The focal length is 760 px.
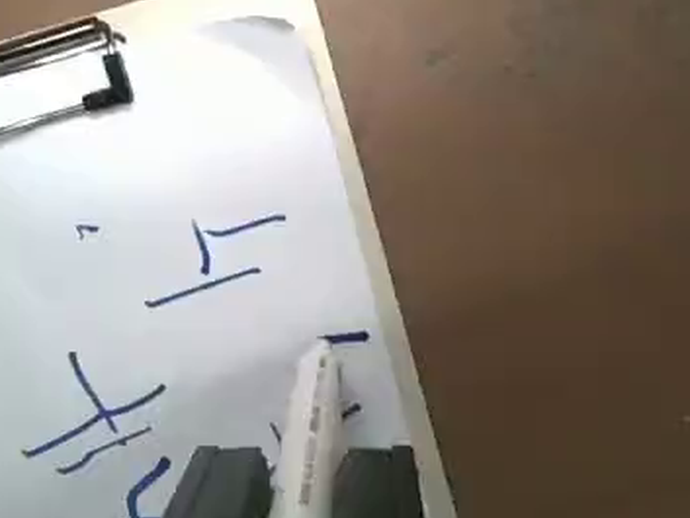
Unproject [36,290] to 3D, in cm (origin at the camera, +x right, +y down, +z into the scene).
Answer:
(-10.5, 1.1, 25.7)

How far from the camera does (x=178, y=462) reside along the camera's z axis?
0.270 m

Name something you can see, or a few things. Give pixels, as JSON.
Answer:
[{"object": "blue pen", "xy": [303, 440]}]

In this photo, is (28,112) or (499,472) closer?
(28,112)

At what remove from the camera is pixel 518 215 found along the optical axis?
0.836ft

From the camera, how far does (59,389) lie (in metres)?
0.264

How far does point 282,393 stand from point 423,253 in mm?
69

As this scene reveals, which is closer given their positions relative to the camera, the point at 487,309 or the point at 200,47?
the point at 200,47

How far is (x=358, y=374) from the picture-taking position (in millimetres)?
264

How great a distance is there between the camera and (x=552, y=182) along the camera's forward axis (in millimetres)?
253

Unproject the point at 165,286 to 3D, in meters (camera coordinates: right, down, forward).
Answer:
(-0.061, 0.009, 0.257)

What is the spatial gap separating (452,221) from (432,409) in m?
0.067

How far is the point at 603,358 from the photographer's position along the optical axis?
0.265 meters

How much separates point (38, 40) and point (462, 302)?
0.538ft

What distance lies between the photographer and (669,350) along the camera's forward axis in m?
0.264

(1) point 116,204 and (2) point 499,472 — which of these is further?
(2) point 499,472

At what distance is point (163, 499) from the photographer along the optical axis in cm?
27.3

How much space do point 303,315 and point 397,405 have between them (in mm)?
46
